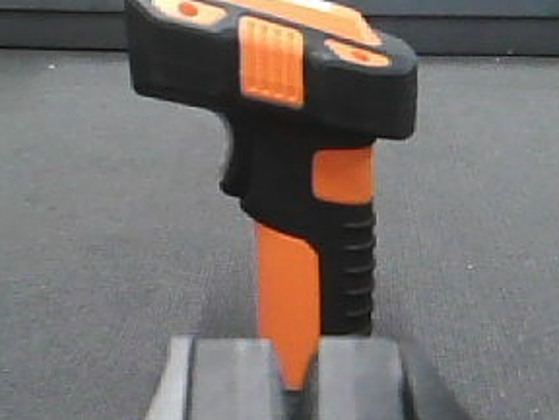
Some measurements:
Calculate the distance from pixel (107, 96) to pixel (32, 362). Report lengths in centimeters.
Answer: 42.7 centimeters
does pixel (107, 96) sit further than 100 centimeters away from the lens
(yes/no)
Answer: no
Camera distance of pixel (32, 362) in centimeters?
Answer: 44.8 centimeters
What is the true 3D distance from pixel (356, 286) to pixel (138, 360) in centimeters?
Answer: 13.9 centimeters
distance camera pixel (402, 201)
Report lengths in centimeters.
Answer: 61.6 centimeters
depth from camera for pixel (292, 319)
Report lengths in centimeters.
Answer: 36.0 centimeters
